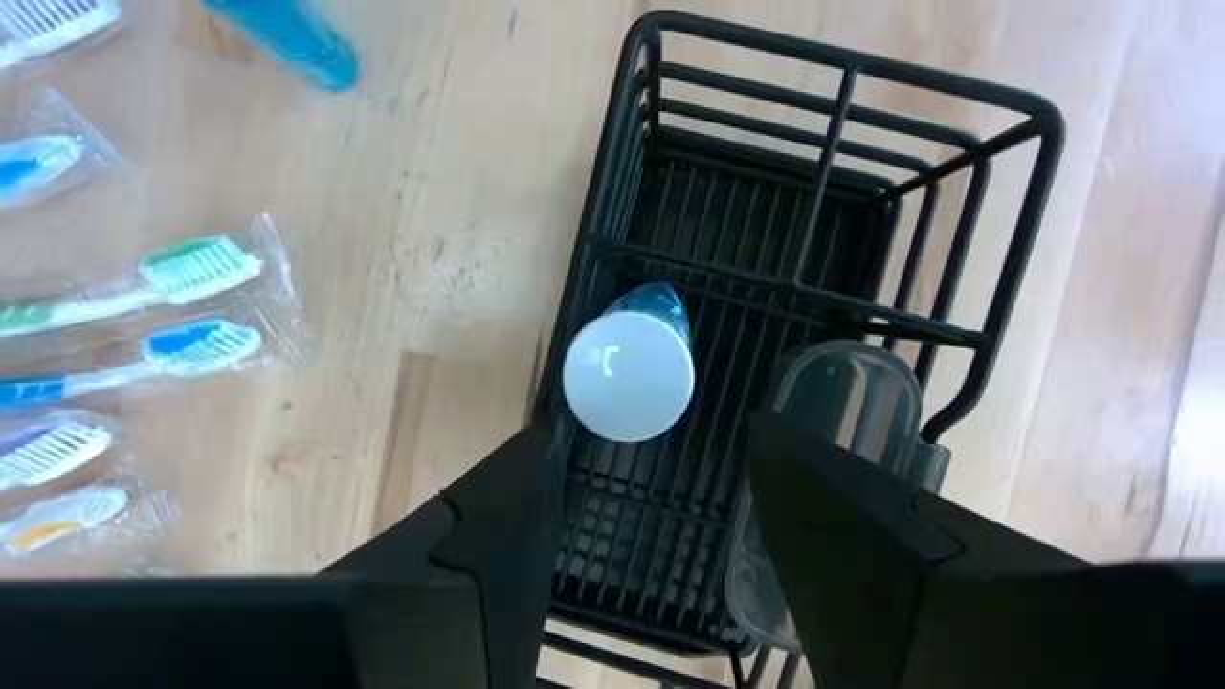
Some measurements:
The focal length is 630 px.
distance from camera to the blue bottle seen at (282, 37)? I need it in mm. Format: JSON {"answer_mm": 159}
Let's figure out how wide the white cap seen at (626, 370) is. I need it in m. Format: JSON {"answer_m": 0.022}
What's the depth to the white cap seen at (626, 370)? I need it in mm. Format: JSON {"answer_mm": 106}
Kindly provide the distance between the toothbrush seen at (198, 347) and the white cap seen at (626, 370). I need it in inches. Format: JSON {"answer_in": 6.4}
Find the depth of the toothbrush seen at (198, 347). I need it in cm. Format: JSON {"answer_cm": 19.9}
